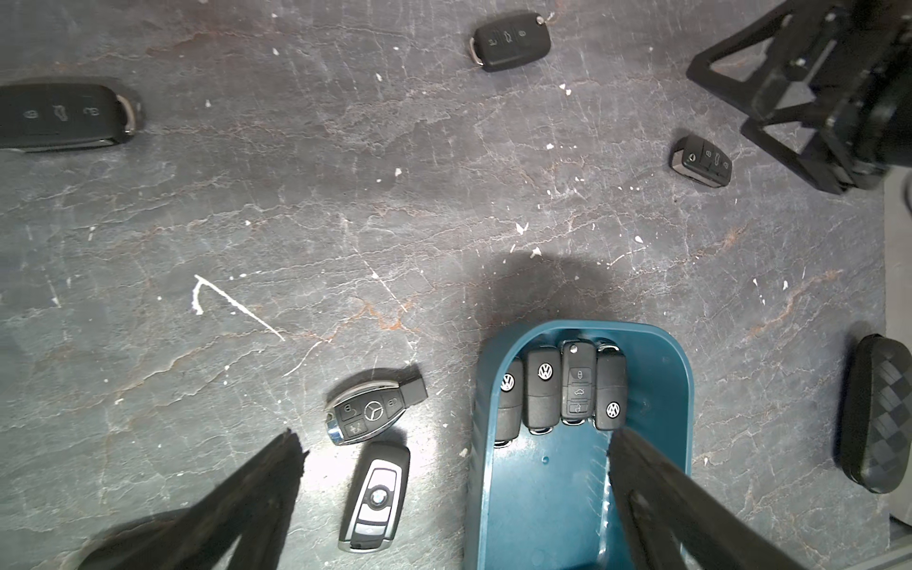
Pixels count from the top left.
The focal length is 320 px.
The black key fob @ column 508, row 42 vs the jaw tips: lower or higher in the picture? higher
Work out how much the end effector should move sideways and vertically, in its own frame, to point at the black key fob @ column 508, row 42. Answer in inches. right 1.7 inches / up 5.0 inches
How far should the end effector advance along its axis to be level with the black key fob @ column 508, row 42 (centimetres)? 24.5 centimetres
